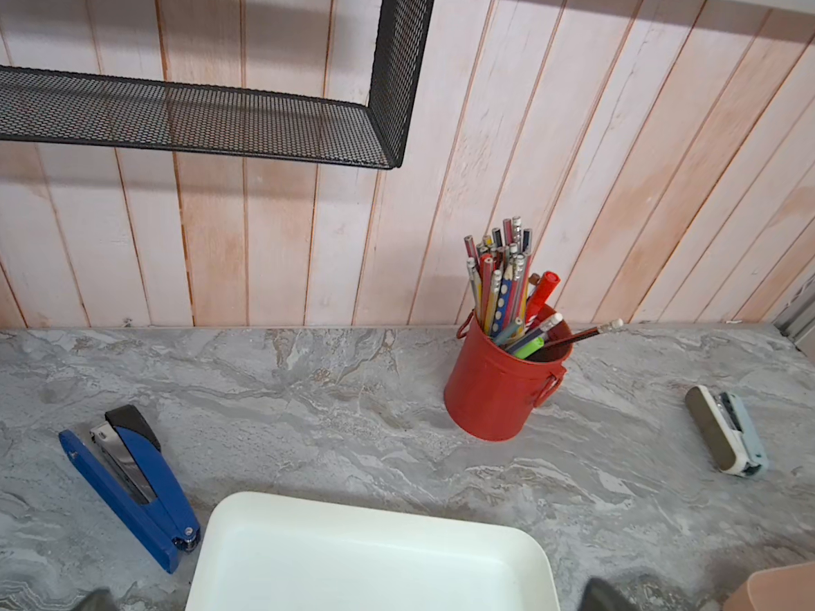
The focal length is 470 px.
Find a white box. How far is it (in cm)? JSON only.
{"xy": [212, 524], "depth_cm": 35.0}
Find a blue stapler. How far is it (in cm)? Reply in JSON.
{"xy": [133, 482], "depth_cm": 38.3}
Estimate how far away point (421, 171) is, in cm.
49.0
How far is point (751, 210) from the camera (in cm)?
58.4
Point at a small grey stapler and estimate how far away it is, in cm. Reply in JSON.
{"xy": [728, 437], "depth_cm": 48.9}
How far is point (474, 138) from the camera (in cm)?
47.6
